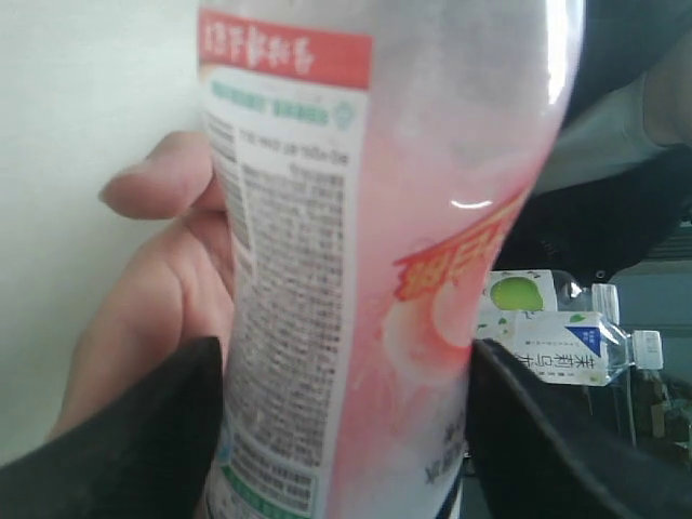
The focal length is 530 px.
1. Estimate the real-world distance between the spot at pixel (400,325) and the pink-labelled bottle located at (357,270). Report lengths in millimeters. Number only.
14
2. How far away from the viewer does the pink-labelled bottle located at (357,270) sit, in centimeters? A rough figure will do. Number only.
9
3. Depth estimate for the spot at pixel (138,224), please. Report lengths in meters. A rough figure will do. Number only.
0.25
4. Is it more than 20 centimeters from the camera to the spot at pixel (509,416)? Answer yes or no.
no
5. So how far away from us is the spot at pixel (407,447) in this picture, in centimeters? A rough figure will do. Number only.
10
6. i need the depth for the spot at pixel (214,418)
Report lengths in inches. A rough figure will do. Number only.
4
